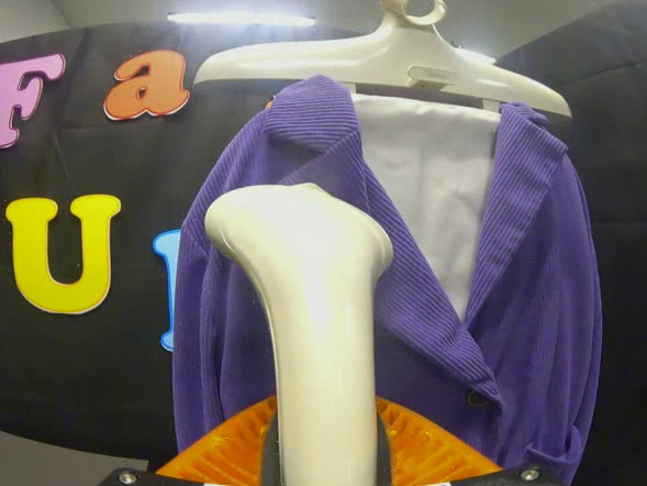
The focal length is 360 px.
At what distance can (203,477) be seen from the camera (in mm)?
76

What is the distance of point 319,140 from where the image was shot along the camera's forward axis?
20.7 centimetres

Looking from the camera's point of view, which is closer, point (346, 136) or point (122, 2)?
point (346, 136)

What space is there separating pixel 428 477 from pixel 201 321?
0.548ft

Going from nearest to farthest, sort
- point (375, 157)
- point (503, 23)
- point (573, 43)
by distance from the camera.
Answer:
point (375, 157) → point (573, 43) → point (503, 23)

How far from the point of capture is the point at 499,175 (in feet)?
0.789

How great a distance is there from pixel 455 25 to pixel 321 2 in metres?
1.045

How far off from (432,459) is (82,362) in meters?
0.816

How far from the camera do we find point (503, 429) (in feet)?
0.723

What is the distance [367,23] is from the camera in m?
2.267

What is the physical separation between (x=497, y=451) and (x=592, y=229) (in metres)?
0.605

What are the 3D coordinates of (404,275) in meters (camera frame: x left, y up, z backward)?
(-0.049, -0.022, -0.211)

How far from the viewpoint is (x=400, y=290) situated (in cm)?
20.6

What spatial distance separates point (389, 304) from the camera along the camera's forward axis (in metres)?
0.199

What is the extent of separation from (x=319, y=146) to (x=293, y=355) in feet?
0.467

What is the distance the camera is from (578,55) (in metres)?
0.579

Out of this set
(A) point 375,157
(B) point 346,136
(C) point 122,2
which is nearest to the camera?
(B) point 346,136

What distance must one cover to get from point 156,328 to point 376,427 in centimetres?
72.1

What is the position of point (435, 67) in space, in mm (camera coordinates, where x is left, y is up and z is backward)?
(-95, 172, -263)

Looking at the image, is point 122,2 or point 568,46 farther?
point 122,2

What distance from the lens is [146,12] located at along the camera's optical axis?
1.861 m

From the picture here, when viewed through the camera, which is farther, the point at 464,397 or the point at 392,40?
the point at 392,40

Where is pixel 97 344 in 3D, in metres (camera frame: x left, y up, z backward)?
(0.496, -0.255, -0.647)
